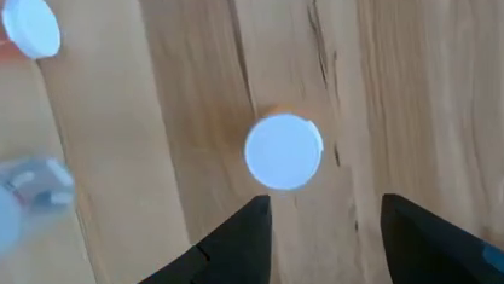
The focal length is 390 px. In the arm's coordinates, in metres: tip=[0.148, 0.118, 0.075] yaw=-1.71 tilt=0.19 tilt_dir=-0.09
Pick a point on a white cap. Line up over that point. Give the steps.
White cap: at (283, 144)
Where the gripper would land: (317, 149)
Offset right in the picture ≈ -0.014 m
Offset up in the picture ≈ 0.014 m
Picture right, in the arm's axes = (cos(yaw), sin(yaw)) = (cos(-1.71), sin(-1.71)) = (-0.139, -0.990)
Picture up, in the arm's axes = (-sin(yaw), cos(yaw)) = (0.990, -0.139)
Move = offset right · picture right + offset up · picture up = -0.014 · (-0.139, -0.990) + 0.014 · (0.990, -0.139) = (0.016, 0.012) m
Target = tip + move = (0.148, 0.118) + (0.016, 0.012) = (0.164, 0.130) m
Length of the move = √(0.016² + 0.012²) = 0.02000 m
Lined up to begin with (within 0.02 m)? 0.02000 ≥ 0.02, so no
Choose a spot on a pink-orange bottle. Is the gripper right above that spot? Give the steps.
Pink-orange bottle: at (25, 33)
Where the gripper would land: (317, 149)
Offset right in the picture ≈ -0.122 m
Offset up in the picture ≈ 0.054 m
Picture right, in the arm's axes = (cos(yaw), sin(yaw)) = (cos(-1.71), sin(-1.71)) = (-0.139, -0.990)
Picture up, in the arm's axes = (-sin(yaw), cos(yaw)) = (0.990, -0.139)
Move = offset right · picture right + offset up · picture up = -0.122 · (-0.139, -0.990) + 0.054 · (0.990, -0.139) = (0.070, 0.113) m
Target = tip + move = (0.148, 0.118) + (0.070, 0.113) = (0.218, 0.231) m
Length of the move = √(0.070² + 0.113²) = 0.133 m
Lined up (within 0.02 m)? 0.133 ≥ 0.02, so no
